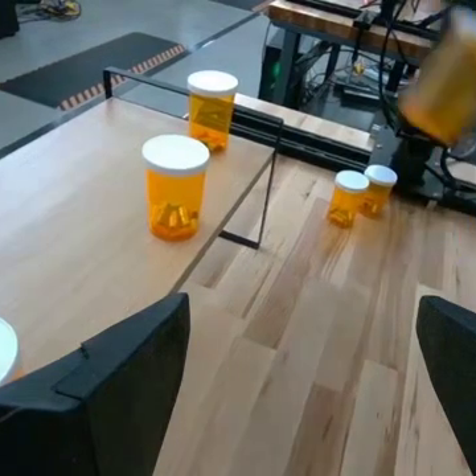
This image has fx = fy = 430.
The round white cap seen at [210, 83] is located 32 cm from the end effector's fingertips.
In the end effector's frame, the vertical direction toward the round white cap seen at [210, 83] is up.
